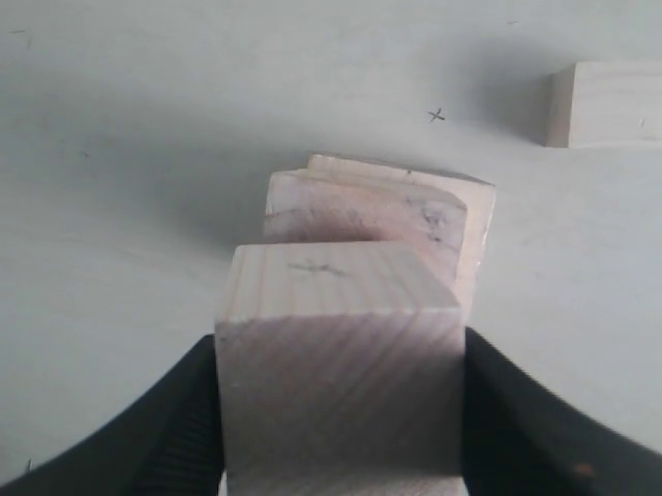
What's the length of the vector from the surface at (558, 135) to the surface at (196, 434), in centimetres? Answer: It comes to 22.8cm.
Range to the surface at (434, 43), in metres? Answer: Roughly 0.278m from the viewpoint.
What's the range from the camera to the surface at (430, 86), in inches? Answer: The surface at (430, 86) sits about 11.1in away.
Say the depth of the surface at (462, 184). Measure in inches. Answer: Approximately 8.3in.
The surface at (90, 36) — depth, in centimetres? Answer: Somewhere near 30.6cm.
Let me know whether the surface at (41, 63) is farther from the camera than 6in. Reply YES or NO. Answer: YES
